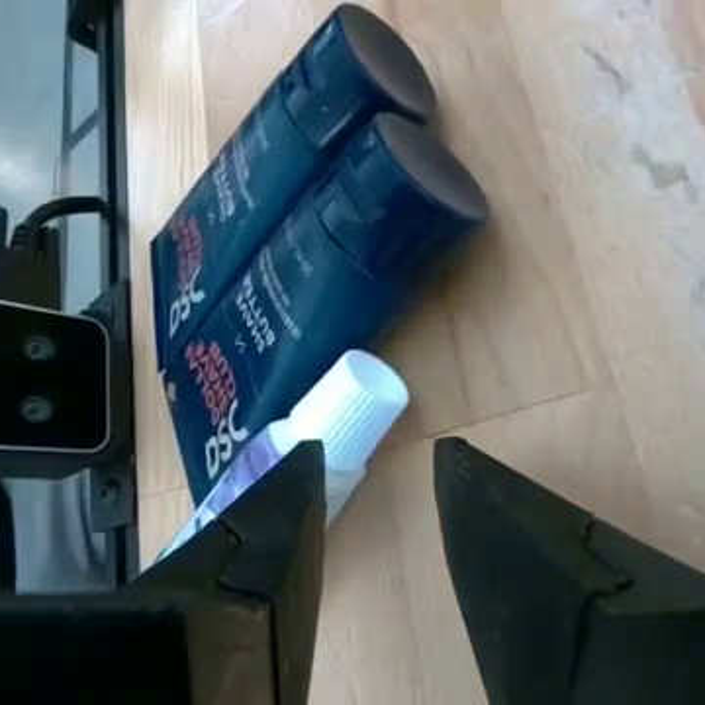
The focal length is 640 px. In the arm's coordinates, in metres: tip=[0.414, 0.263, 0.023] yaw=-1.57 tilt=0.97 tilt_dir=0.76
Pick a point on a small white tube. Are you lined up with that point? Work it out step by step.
Small white tube: pixel (351, 410)
Spot straight below the gripper: (438, 471)
Offset right in the picture ≈ -0.005 m
Offset up in the picture ≈ 0.010 m
Picture right, in the arm's axes = (cos(yaw), sin(yaw)) = (cos(-1.57), sin(-1.57)) = (0.001, -1.000)
Picture up, in the arm's axes = (-sin(yaw), cos(yaw)) = (1.000, 0.001)
Move = offset right * picture right + offset up * picture up = -0.005 * (0.001, -1.000) + 0.010 * (1.000, 0.001) = (0.010, 0.005) m
New position = tip + move = (0.414, 0.263) + (0.010, 0.005) = (0.424, 0.268) m
Distance to move = sqrt(0.010^2 + 0.005^2) = 0.011 m
Lined up (within 0.02 m)? 0.011 < 0.02, so yes
